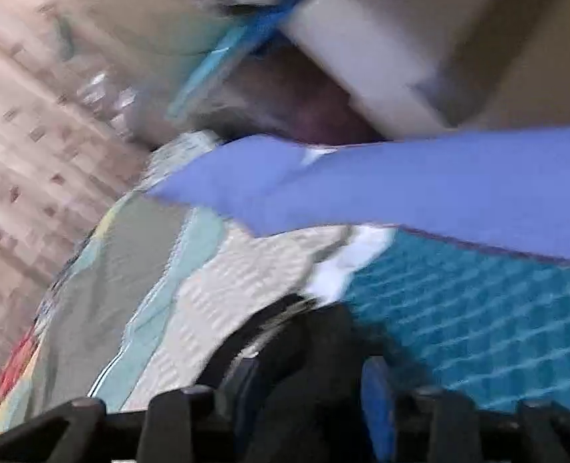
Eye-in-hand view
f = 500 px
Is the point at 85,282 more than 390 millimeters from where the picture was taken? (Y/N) Y
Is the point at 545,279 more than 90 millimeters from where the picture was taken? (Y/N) Y
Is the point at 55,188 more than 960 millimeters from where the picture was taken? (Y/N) Y
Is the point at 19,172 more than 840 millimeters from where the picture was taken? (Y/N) Y
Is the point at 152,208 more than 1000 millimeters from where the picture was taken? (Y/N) N
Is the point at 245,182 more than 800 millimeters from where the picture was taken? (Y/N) N
